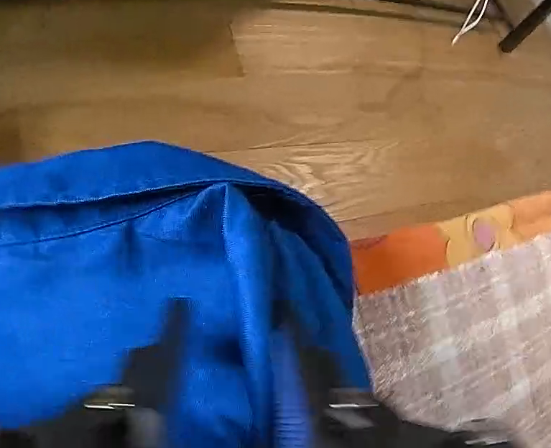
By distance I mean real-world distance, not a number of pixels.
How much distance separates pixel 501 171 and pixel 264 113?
1.478 ft

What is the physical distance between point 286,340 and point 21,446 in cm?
6.4

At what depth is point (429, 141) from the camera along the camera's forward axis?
681 millimetres

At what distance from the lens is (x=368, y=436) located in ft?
0.234

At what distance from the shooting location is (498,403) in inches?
6.21

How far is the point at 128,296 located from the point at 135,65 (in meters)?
0.493

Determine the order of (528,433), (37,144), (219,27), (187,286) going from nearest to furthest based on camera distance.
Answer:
(187,286) → (528,433) → (37,144) → (219,27)

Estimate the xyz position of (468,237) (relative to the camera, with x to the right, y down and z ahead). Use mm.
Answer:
(90, 7, 193)

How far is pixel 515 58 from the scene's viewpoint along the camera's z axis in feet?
2.855

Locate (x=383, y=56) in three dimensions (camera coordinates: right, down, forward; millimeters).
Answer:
(190, -281, 705)

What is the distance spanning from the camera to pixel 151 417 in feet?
0.236

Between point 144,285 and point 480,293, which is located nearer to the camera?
point 144,285

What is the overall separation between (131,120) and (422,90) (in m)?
0.485

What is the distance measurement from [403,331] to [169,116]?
46.0cm

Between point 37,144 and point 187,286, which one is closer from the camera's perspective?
point 187,286

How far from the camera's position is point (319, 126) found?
2.011ft

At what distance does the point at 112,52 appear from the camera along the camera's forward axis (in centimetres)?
53.7

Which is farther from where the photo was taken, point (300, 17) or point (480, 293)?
point (300, 17)

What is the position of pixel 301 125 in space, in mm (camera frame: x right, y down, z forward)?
(37, -135, 603)

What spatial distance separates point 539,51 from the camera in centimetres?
93.3

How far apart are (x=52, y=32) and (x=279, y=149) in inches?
13.97

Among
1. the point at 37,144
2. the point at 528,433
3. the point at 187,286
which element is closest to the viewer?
the point at 187,286

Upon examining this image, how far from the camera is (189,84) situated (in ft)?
1.845
